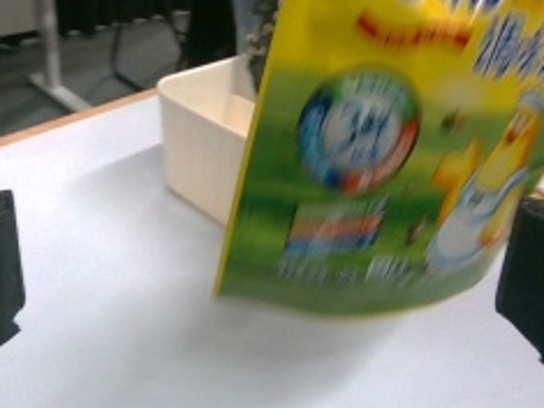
Point 353,15 lies at roughly 0.161 meters from the camera.
Seen from the camera, of point 522,124 and point 68,82 the further one is point 68,82.
Relative to the camera, point 214,12 sits at a depth of 1.608 meters.
Along the camera's viewing axis, point 31,226 is 0.353 meters out.
The estimated depth of point 144,124 from the camera is 0.502 meters.
Point 96,73 sits 2.076 meters from the camera.
The estimated distance from point 68,82 to point 353,15 is 2.047 meters.
